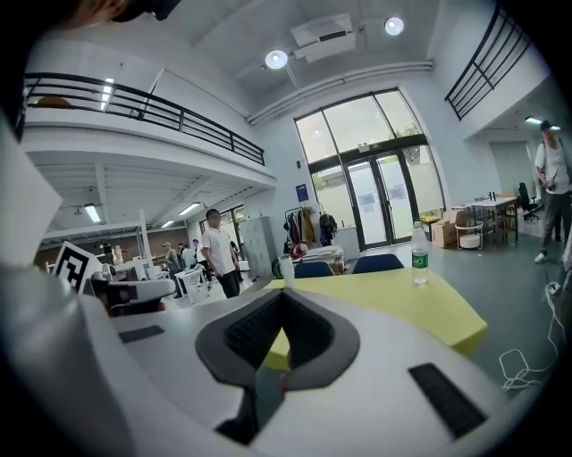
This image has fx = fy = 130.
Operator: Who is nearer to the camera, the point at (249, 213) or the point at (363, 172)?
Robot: the point at (363, 172)
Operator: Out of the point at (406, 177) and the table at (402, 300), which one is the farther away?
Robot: the point at (406, 177)
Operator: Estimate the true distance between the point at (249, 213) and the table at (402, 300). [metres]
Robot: 4.43 m
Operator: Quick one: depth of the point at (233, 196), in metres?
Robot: 4.64 m
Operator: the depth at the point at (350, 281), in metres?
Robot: 0.79 m
